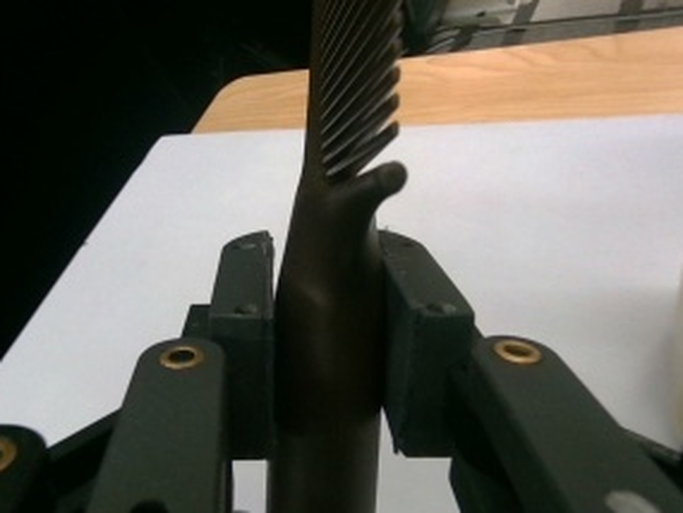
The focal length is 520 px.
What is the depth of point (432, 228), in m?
0.281
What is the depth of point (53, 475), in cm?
6.8
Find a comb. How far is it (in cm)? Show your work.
Position in the image: (329, 288)
Edges: (279, 282), (382, 291)
Apparent size = √((382 − 279)² + (291 − 282)²) = 103 px
Physical size ≈ 1.8 cm
Distance from the camera = focal length × physical size ÷ apparent size = 520 × 1.8 ÷ 103 = 9.1 cm
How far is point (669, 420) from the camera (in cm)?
18.6
